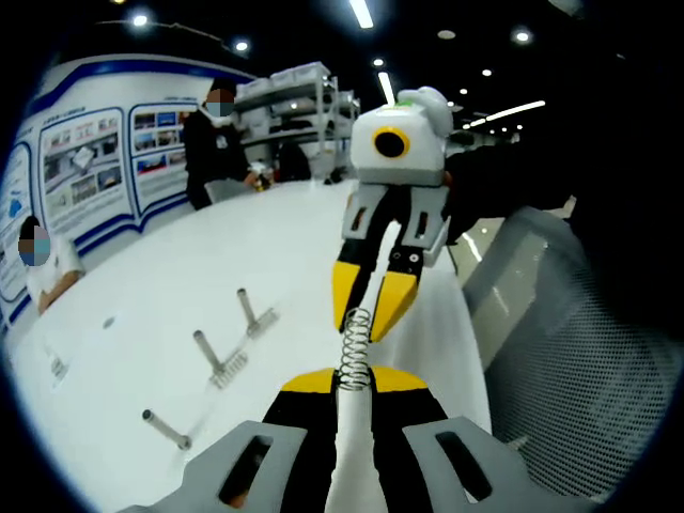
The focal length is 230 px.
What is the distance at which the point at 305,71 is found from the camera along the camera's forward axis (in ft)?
5.65

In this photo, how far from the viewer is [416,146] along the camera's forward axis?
0.467 ft

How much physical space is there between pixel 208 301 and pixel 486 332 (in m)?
0.42

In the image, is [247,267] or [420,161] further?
[247,267]

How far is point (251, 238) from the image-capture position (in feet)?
1.84

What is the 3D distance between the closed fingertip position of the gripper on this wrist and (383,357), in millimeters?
120

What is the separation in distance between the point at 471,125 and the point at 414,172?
6455mm

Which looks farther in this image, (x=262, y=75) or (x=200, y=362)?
(x=262, y=75)

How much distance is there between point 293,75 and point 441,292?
261.3 cm

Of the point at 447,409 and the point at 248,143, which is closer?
the point at 447,409

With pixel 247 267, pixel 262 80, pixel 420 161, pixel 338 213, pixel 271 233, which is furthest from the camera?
pixel 262 80

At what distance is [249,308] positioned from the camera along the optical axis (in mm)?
253

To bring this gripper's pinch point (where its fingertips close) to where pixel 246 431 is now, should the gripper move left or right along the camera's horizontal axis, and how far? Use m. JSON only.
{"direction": "left", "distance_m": 0.034}

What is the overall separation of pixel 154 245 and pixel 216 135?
1.04m

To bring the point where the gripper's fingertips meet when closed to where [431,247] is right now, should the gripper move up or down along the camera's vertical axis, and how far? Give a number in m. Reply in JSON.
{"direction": "up", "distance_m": 0.068}

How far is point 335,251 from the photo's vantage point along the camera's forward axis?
1.518 feet

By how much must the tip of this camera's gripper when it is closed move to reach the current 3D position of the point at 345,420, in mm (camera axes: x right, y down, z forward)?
(-5, 77, 44)

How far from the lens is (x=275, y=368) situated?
0.698 feet

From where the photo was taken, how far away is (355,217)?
18.1 centimetres

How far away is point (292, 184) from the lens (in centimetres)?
153.4

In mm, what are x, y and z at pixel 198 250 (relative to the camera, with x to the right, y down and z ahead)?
(-399, -31, 515)

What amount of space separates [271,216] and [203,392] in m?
0.66

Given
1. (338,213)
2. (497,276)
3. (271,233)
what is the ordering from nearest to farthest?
(497,276) → (271,233) → (338,213)

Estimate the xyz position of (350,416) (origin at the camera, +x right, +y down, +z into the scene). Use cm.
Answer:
(0.3, 13.4, 16.4)

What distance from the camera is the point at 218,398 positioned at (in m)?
0.17

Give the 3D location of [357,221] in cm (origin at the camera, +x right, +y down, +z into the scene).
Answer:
(0.8, -3.2, 18.0)

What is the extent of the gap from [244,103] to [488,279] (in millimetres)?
3032
